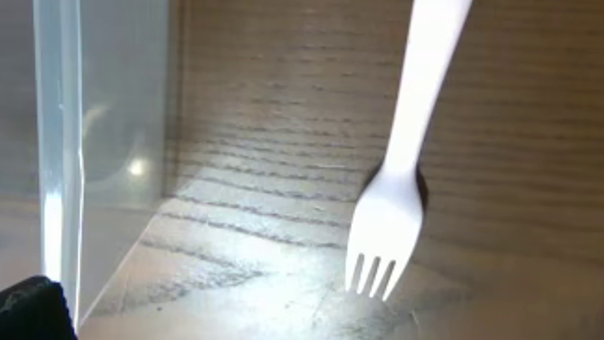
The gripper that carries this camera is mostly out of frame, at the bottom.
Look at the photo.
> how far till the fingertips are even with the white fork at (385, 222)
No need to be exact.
5 inches in the pointing direction.
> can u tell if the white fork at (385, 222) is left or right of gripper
Right, as far as I can tell.
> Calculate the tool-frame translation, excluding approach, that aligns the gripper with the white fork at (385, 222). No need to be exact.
Move 1 inch to the right and 2 inches down.
